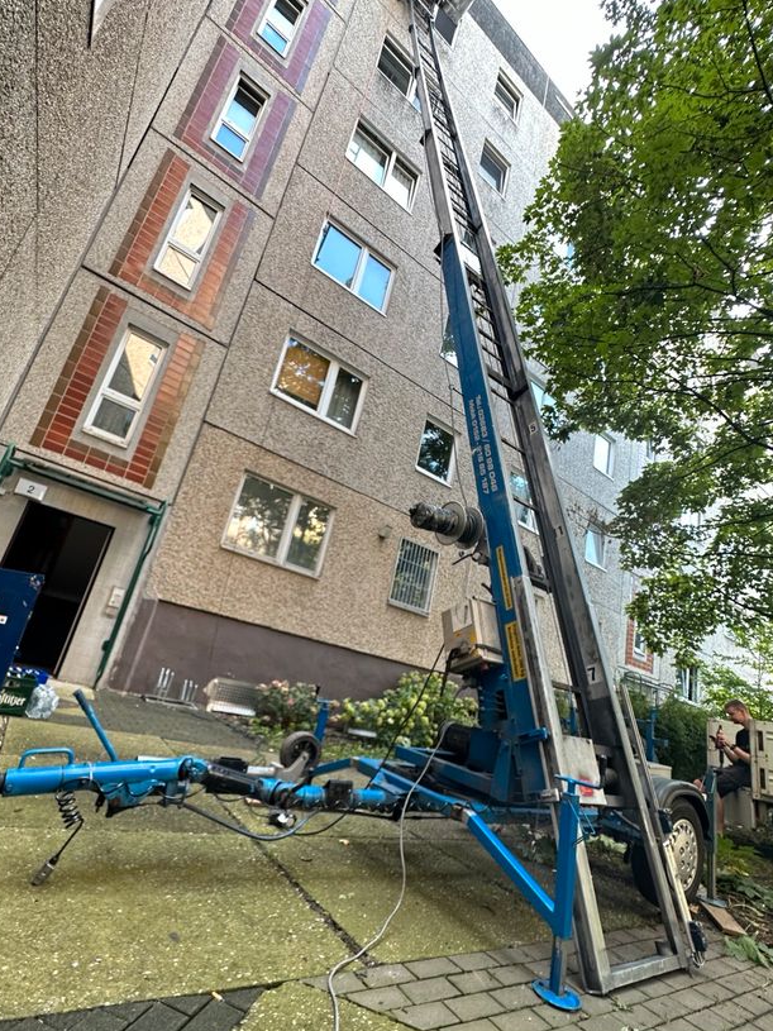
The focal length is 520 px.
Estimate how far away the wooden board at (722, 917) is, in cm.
400.2
